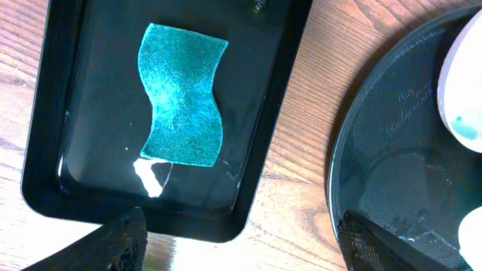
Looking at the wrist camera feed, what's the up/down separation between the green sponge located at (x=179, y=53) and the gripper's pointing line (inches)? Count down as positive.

-1.8

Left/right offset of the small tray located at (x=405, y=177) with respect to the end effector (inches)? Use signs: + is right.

+7.8

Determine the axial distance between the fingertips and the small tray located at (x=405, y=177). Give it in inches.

6.8

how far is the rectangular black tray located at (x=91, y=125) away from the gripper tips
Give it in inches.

7.6

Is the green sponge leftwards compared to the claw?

yep

